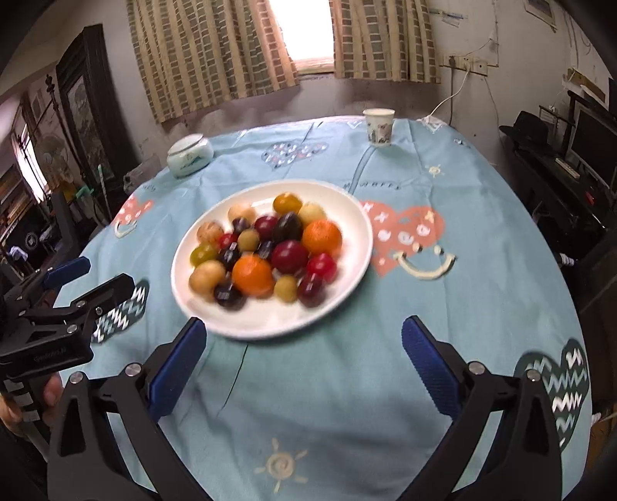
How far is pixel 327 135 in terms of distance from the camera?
1.861ft

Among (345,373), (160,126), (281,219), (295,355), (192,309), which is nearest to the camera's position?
(345,373)

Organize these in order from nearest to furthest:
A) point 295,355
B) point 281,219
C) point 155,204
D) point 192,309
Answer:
point 295,355
point 192,309
point 281,219
point 155,204

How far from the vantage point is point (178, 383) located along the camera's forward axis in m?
0.073

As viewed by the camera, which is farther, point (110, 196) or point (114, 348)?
point (110, 196)

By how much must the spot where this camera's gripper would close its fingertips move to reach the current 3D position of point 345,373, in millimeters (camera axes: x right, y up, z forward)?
(34, -72, 61)

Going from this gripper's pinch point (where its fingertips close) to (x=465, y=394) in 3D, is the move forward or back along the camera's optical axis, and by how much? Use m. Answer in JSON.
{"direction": "back", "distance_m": 0.075}

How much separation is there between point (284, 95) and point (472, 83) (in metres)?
0.965

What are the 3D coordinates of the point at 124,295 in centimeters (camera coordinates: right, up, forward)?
(-12.5, -3.0, 12.7)

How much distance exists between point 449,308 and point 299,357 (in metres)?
0.161

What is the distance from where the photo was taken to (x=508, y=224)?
0.819ft

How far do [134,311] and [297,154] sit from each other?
0.461 metres

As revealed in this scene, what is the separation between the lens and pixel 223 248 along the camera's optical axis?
0.284m

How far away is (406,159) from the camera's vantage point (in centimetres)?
42.5

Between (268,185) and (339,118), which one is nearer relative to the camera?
(268,185)

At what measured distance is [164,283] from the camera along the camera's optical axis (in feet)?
0.992

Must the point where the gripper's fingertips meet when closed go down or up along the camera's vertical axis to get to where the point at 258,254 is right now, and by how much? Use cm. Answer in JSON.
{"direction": "up", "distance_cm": 3.4}

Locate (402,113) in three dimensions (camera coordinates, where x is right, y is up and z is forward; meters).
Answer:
(0.476, 0.683, 0.958)

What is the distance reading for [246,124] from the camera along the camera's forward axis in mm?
1143

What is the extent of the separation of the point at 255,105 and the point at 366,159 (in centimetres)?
93.3

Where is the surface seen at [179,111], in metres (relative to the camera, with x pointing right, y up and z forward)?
(-0.689, 0.773, 0.997)

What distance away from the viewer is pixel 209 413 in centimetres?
17.3

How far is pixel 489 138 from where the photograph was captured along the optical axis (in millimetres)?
872

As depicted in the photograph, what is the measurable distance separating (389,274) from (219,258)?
20.1 cm

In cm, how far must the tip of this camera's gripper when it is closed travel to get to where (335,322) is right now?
10.9

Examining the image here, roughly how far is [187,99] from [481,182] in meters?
1.357
